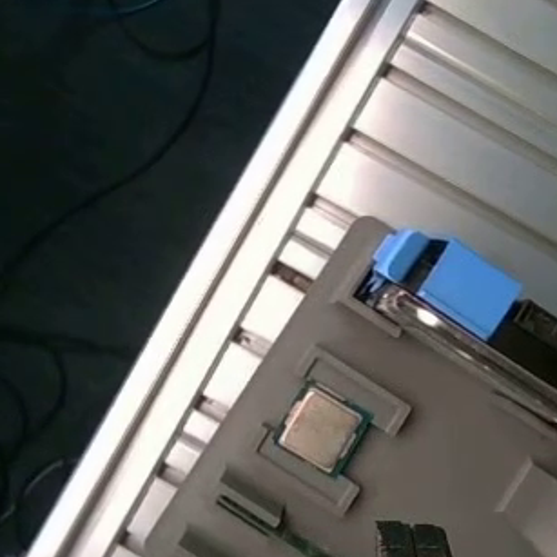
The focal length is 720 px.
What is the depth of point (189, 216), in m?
1.188
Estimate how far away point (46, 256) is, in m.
1.176
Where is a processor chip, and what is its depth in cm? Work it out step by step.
Location: (325, 429)
Edge pixels: (304, 460), (339, 398)
Size in pixels = √((339 − 304)² + (460 − 398)²) = 71 px
Physical size ≈ 3.5 cm
Distance = focal length × physical size / size in pixels = 720 × 3.5 / 71 = 35.5 cm
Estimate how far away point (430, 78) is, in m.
0.380
